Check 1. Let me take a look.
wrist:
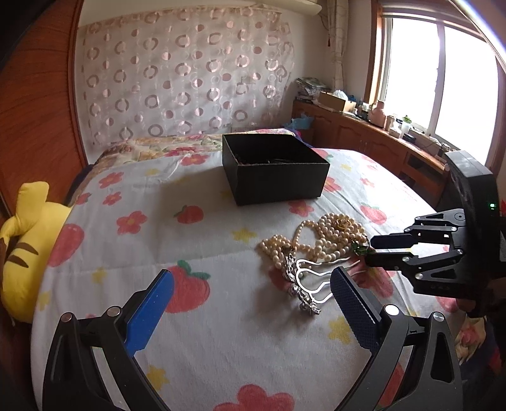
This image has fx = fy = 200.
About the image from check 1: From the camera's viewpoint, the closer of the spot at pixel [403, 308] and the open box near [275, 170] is the spot at pixel [403, 308].
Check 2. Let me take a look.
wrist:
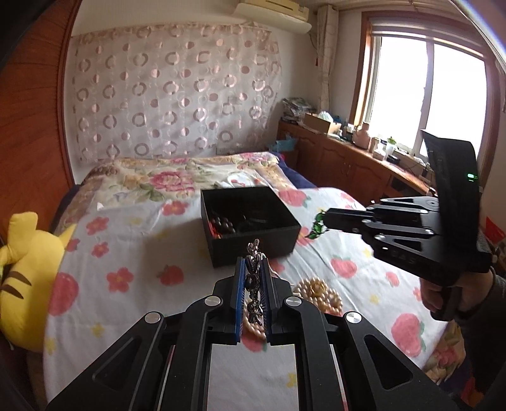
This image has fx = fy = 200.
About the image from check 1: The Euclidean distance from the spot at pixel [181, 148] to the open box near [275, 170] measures 105 cm.
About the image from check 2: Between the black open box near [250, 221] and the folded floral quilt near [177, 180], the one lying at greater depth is the folded floral quilt.
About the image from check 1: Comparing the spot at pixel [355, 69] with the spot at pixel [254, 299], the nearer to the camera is the spot at pixel [254, 299].
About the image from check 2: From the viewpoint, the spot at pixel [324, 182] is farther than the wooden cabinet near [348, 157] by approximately 29 cm.
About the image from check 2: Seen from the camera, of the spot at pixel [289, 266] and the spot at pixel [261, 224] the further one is the spot at pixel [261, 224].
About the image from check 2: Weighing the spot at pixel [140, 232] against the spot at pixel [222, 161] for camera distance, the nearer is the spot at pixel [140, 232].
